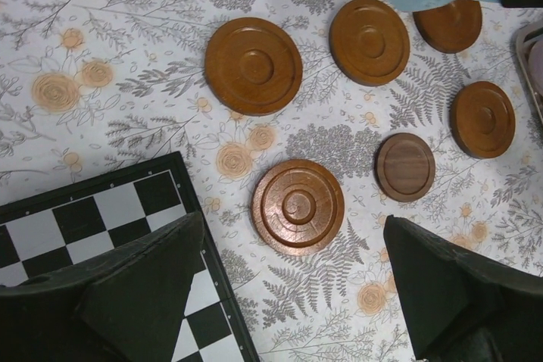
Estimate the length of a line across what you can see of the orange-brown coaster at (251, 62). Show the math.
Physical size ≈ 10.7 cm
Edges: (205, 66), (301, 66)
Apparent size = 301 − 205 = 96 px
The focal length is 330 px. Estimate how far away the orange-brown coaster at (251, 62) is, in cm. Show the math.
Distance = focal length × physical size / apparent size = 330 × 10.7 / 96 = 36.8 cm
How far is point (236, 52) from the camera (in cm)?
35.6
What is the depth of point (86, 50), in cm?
32.1
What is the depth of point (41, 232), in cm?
28.8
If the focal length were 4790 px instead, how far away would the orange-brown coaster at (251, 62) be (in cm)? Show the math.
Distance = focal length × physical size / apparent size = 4790 × 10.7 / 96 = 533.9 cm
